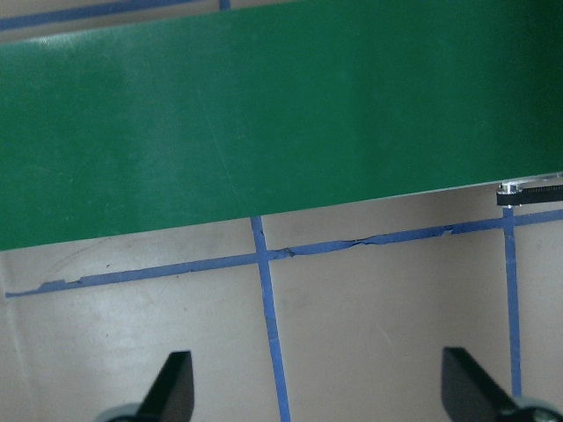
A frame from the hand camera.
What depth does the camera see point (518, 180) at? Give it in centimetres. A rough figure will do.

32

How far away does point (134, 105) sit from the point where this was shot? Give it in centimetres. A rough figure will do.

30

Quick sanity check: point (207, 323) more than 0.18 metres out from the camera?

Yep.

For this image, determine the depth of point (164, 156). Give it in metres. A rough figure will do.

0.30

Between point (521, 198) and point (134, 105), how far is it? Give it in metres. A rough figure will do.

0.32

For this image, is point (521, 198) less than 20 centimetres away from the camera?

Nope.

